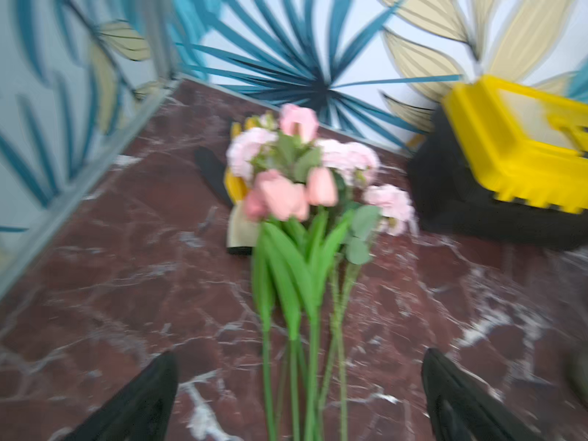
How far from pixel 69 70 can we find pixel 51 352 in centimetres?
32.0

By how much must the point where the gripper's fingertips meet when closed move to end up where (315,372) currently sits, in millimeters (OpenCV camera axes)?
(21, 106, 177)

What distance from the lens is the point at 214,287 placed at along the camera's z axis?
11.83 inches

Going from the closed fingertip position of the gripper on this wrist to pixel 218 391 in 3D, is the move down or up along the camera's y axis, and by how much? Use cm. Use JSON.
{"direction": "down", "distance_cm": 11.2}

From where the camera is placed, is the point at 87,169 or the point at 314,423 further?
the point at 87,169

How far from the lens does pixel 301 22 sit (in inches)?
15.65

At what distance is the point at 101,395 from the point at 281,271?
0.643 feet

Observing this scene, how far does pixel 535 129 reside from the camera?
296 millimetres

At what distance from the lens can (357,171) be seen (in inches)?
15.06

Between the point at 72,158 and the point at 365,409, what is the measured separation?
0.50 m

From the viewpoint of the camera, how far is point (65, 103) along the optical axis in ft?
1.09

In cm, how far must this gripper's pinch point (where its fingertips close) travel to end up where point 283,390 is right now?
20.6

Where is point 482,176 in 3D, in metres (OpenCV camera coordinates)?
(0.228, -0.049, 0.293)

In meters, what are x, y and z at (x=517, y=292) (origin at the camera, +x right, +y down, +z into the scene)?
(0.367, 0.110, 0.396)

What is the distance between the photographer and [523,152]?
269mm

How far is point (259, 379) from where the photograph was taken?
0.868ft

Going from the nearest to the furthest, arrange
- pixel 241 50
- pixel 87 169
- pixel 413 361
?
pixel 413 361 → pixel 87 169 → pixel 241 50

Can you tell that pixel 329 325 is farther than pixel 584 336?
No

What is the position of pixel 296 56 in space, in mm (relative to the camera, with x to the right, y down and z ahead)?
(4, -272, 437)

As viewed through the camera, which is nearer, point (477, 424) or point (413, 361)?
point (477, 424)

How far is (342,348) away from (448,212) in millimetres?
239

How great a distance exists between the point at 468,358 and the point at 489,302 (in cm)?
10.2

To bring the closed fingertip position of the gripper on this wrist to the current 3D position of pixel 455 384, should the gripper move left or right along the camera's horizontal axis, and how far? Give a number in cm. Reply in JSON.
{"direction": "right", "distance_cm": 4.7}

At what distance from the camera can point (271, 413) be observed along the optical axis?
0.25m

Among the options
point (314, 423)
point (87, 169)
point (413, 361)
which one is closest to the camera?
point (314, 423)

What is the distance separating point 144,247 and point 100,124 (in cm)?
23.4

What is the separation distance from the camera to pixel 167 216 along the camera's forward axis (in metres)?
0.33
